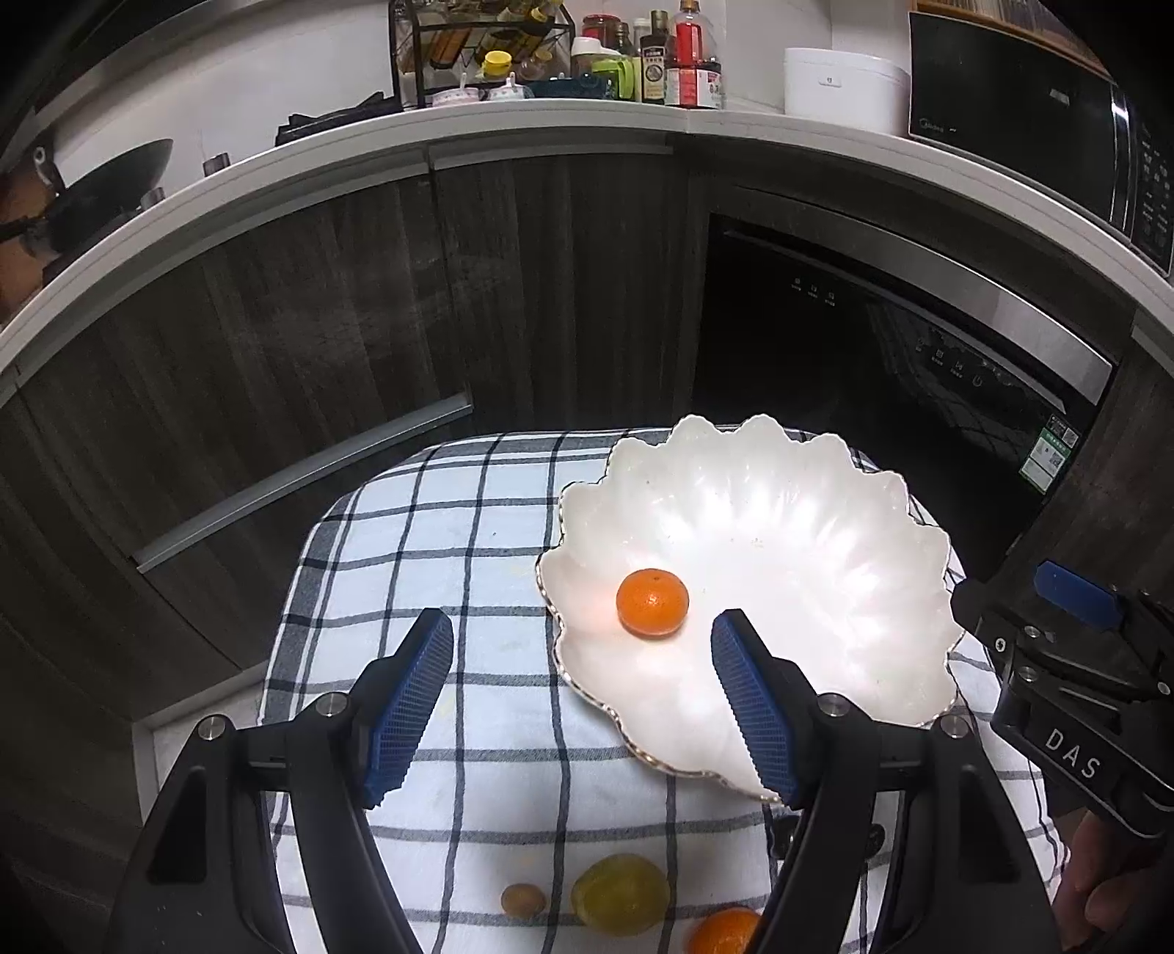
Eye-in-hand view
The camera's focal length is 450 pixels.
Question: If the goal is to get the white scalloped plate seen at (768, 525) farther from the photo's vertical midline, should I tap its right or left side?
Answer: left

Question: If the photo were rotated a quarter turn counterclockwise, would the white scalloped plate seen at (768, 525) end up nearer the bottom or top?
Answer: top

